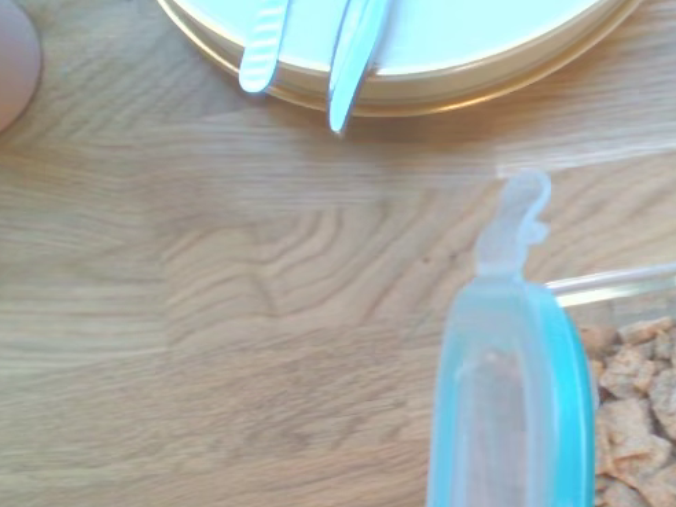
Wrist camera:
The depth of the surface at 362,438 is 34 cm.
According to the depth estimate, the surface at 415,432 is 34 cm from the camera.
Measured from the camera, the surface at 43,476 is 37 cm away.
